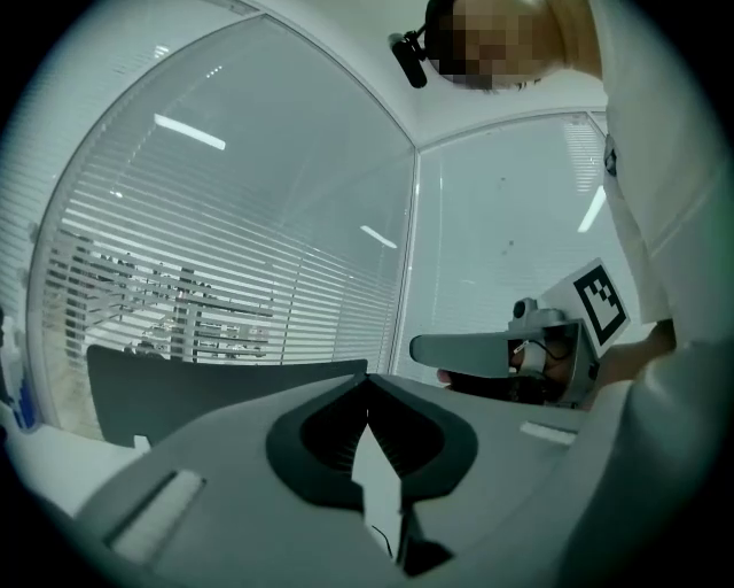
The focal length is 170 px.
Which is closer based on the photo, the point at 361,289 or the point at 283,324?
the point at 283,324

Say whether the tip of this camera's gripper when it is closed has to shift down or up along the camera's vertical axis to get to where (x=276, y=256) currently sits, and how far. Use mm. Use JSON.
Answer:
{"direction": "up", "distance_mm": 147}

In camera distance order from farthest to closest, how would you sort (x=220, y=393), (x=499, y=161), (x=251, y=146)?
(x=499, y=161) → (x=251, y=146) → (x=220, y=393)

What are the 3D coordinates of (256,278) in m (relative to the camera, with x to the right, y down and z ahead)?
(-0.276, -0.033, 0.386)

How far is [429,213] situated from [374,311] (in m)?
0.62

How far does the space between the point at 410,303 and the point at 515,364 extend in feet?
2.51

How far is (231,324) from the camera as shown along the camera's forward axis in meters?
0.34

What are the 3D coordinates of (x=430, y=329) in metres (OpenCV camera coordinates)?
(0.291, 0.172, 0.762)

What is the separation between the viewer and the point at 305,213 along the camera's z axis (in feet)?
1.57

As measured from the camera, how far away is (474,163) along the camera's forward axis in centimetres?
73.5

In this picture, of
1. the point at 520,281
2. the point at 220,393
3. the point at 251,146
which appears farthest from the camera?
the point at 520,281

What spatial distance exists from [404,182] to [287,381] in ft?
3.55

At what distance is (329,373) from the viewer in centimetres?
51.6

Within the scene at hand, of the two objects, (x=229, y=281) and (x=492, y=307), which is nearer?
(x=229, y=281)

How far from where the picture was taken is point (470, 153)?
753mm

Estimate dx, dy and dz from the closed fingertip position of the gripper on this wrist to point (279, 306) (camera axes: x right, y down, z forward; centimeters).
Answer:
(-24.4, -1.5, 32.3)

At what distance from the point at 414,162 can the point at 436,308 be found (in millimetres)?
952

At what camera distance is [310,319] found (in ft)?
1.66

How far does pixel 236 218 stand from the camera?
33.9cm

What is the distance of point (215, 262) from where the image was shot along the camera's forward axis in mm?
311

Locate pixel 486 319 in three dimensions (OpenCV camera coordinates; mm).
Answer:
(485, 114, 618)

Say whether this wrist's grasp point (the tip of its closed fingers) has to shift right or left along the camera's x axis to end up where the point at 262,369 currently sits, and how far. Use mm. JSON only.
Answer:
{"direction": "left", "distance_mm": 263}

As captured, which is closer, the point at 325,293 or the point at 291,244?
the point at 291,244

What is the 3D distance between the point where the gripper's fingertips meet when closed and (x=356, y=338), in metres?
0.56

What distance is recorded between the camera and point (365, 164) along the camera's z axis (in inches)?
25.81

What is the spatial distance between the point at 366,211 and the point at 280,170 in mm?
363

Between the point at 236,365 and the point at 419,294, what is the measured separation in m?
0.77
